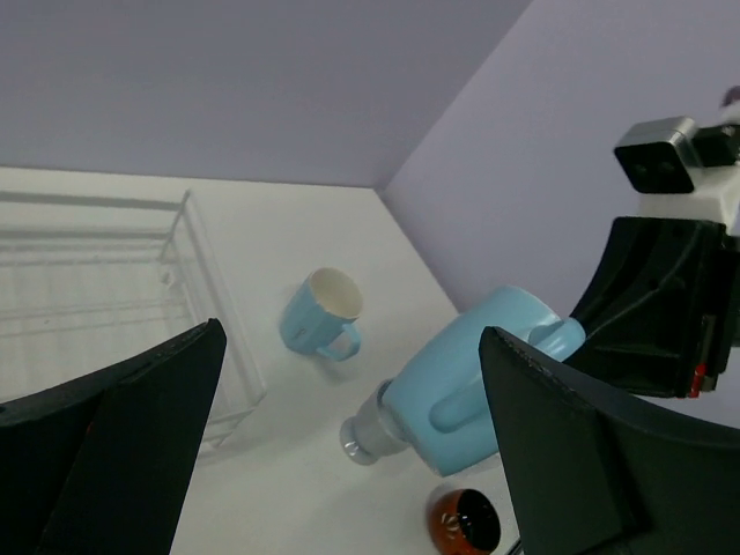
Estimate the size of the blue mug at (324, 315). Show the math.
Actual size ~ 11.5 cm
Endpoints: (316, 353), (334, 268)
Size in pixels = sqrt((334 - 316)**2 + (353 - 268)**2) = 87 px
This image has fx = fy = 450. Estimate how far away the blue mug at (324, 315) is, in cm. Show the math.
Depth = focal length * actual size / size in pixels = 450 * 11.5 / 87 = 59.5 cm
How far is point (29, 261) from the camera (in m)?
0.494
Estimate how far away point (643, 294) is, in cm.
25.1
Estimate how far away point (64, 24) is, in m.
0.453
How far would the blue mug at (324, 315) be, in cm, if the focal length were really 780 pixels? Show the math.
Depth = focal length * actual size / size in pixels = 780 * 11.5 / 87 = 103.1 cm
